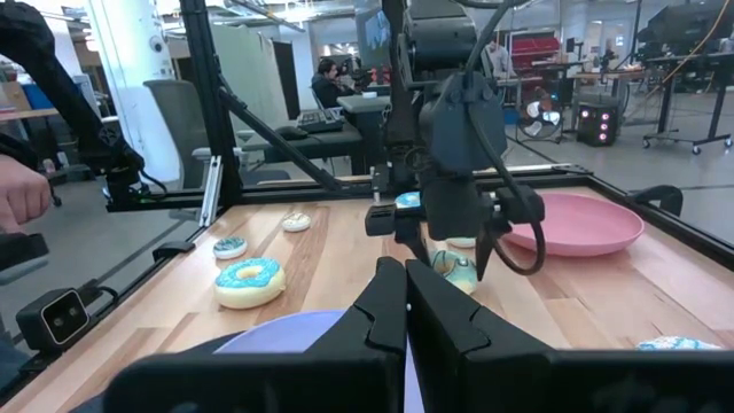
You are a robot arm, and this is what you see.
The width across the small donut seen at (250, 281) works out to 7.8cm.
